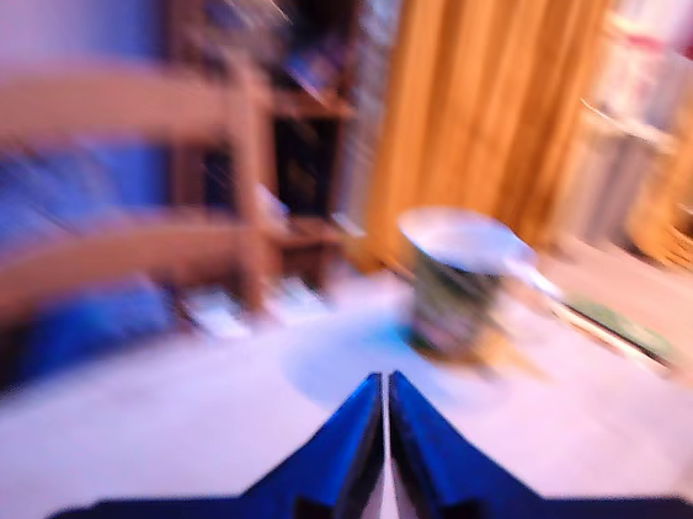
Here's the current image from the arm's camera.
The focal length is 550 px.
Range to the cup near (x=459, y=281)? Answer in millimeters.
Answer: 364 millimeters
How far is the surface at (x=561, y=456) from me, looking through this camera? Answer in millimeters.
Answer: 298 millimeters
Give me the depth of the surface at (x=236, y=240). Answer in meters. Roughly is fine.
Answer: 0.58 meters
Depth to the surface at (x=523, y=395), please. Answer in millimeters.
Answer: 343 millimeters
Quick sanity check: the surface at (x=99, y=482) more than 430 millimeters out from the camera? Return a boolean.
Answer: False
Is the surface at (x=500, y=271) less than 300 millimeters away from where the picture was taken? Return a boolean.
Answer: False
